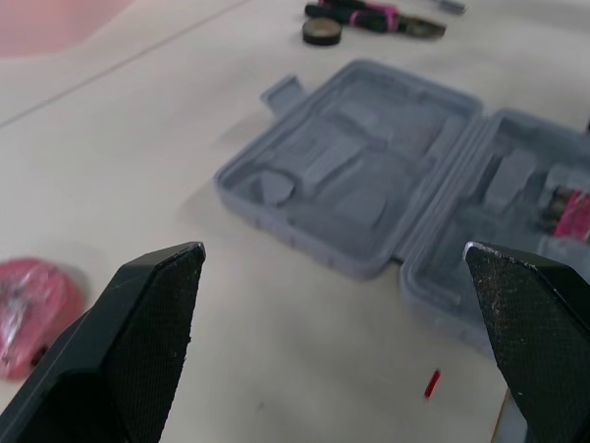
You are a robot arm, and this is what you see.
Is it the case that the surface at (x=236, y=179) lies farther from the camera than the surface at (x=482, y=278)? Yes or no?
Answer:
Yes.
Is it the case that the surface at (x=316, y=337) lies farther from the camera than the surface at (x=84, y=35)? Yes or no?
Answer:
No.
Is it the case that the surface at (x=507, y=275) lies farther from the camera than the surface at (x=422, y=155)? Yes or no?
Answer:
No.
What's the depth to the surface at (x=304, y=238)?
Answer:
21.7 cm.
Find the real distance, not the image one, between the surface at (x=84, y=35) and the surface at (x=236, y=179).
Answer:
27.6 cm.
